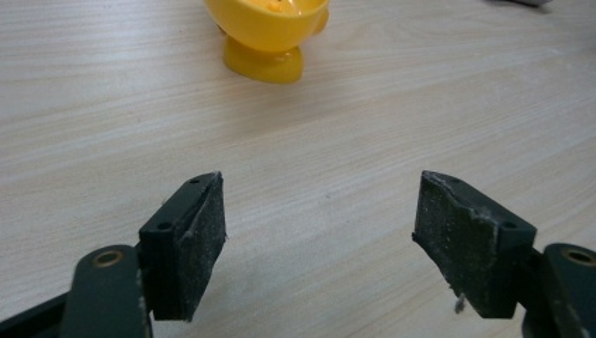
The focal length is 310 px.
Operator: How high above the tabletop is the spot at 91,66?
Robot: It's 0 cm up.
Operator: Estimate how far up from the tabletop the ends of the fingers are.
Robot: I'd estimate 3 cm.
